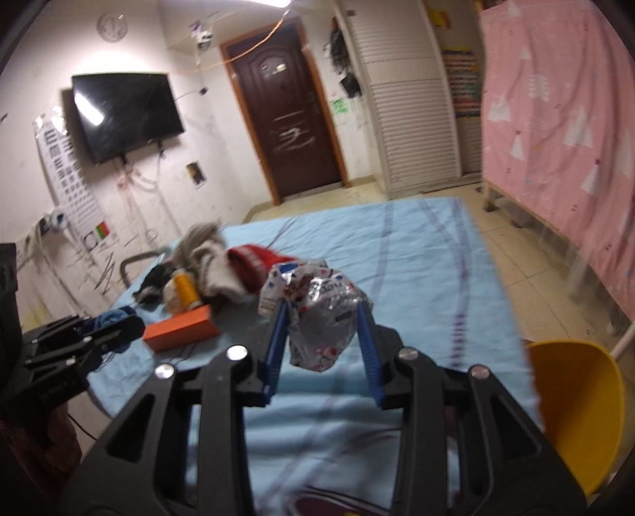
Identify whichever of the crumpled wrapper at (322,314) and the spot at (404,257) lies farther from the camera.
The spot at (404,257).
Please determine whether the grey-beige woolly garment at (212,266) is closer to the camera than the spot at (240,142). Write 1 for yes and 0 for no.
1
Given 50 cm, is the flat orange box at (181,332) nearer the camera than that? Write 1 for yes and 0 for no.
1
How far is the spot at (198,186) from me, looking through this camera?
176.2 cm.
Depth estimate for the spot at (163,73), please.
118.2 cm.
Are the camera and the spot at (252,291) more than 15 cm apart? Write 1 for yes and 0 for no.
1
